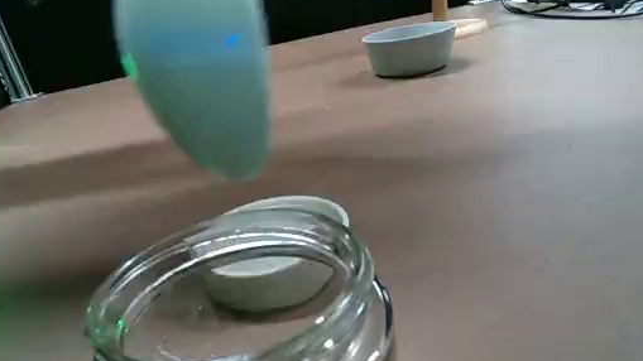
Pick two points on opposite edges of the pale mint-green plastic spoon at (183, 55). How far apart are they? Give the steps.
Real size ≈ 5.9 cm
Endpoints: (121, 55), (268, 55)
Size in the image = 268 - 121 = 147 px
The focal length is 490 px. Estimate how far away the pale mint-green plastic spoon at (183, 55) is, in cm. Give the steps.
Distance = focal length × real size / size in the image = 490 × 5.9 / 147 = 19.7 cm
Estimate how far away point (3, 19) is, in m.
1.150
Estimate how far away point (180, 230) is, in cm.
33.1
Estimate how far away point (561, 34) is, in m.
0.651
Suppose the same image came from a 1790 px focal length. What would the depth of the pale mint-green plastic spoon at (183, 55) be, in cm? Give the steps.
Distance = focal length × real size / size in the image = 1790 × 5.9 / 147 = 71.8 cm
